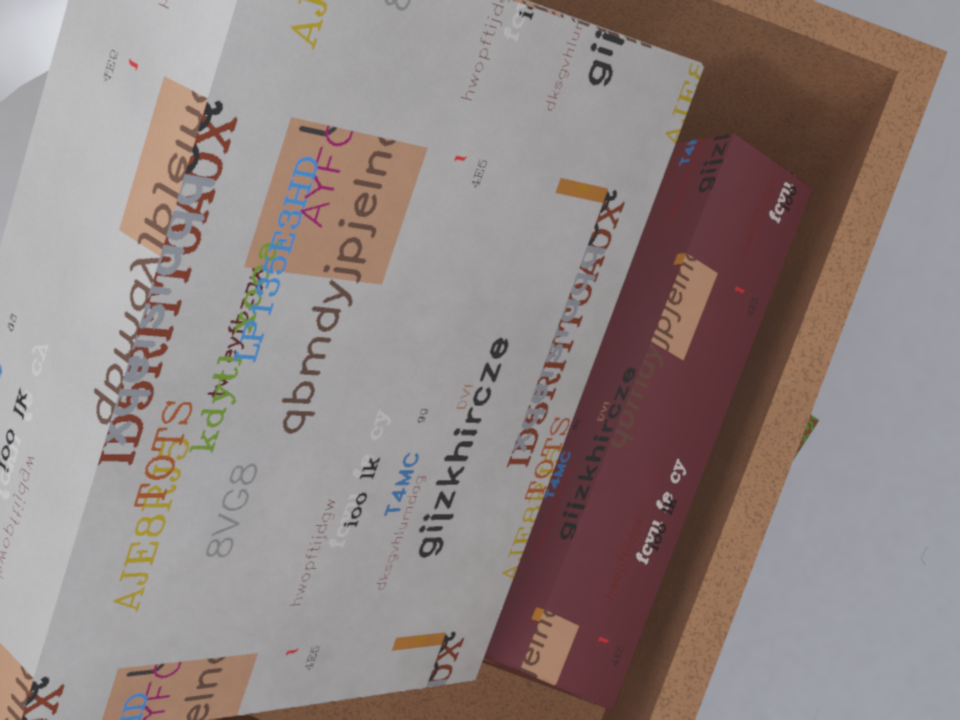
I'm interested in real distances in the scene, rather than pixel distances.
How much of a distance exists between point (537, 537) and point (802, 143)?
7.54 inches

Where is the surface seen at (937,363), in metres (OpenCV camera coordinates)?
(0.191, 0.001, 0.652)

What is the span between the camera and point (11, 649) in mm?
366

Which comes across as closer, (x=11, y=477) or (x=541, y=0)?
(x=11, y=477)

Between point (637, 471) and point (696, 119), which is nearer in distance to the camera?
point (637, 471)

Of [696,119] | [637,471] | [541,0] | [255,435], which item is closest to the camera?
[255,435]

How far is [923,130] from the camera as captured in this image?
0.67 meters

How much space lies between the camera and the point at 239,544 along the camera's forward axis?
389 mm

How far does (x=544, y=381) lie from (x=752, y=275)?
102 millimetres

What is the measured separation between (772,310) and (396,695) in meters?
0.21

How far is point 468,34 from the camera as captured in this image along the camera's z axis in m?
0.37

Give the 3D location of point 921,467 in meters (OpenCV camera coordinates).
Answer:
(0.182, 0.044, 0.644)

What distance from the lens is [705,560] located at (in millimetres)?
482

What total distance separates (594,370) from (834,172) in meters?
0.13

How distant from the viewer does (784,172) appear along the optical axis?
0.52 metres

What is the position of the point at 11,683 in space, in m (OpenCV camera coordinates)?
(-0.110, 0.076, 0.366)

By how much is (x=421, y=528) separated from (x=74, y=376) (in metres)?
0.12

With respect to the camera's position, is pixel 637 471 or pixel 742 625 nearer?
pixel 637 471

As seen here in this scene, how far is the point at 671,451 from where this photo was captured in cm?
49.8

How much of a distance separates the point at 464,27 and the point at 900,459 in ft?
1.14

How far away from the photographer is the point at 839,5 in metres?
0.68

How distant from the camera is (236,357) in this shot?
1.191 feet

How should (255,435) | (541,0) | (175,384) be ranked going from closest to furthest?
1. (175,384)
2. (255,435)
3. (541,0)
